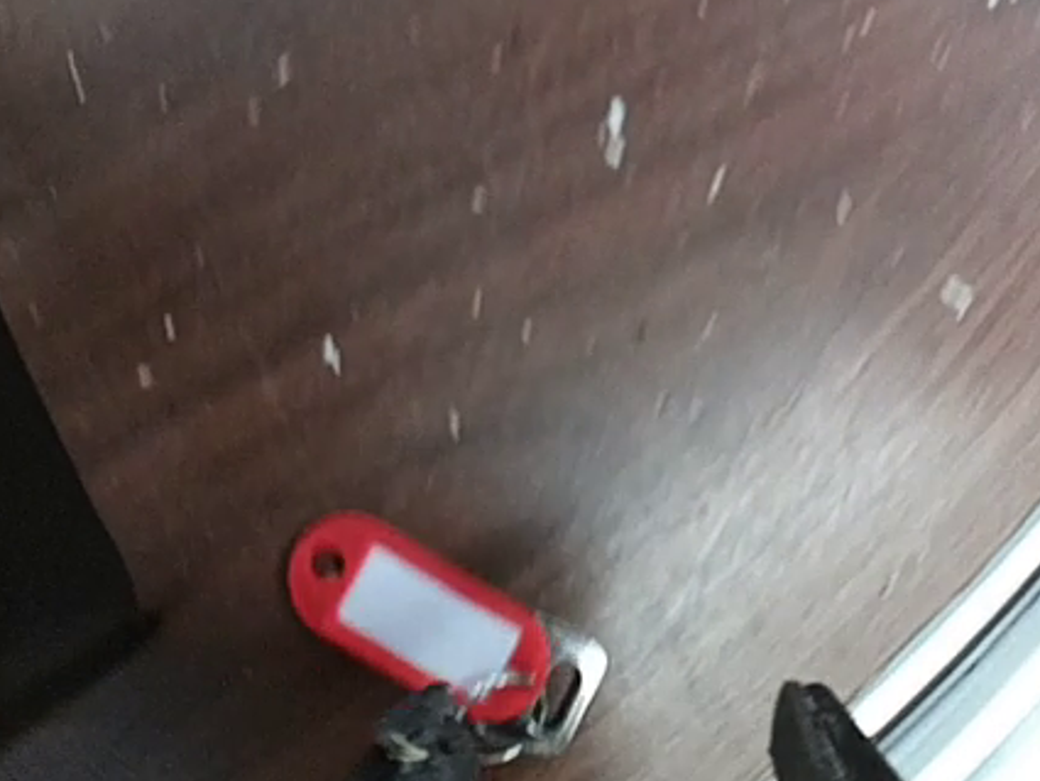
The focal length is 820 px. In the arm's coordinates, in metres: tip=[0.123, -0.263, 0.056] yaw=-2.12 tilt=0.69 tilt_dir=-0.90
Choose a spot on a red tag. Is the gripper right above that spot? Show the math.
Red tag: pixel (375, 593)
Where the gripper would land: (558, 643)
Offset right in the image ≈ -0.032 m
Offset up in the image ≈ 0.010 m
Image right, in the arm's axes = (cos(yaw), sin(yaw)) = (cos(-2.12), sin(-2.12)) = (-0.522, -0.853)
Image up, in the arm's axes = (-sin(yaw), cos(yaw)) = (0.853, -0.522)
Move = offset right × image right + offset up × image up = -0.032 × (-0.522, -0.853) + 0.010 × (0.853, -0.522) = (0.025, 0.022) m
New position = tip + move = (0.123, -0.263) + (0.025, 0.022) = (0.148, -0.241) m
Distance to move = √(0.025² + 0.022²) = 0.033 m
Lined up (within 0.02 m)? 0.033 ≥ 0.02, so no
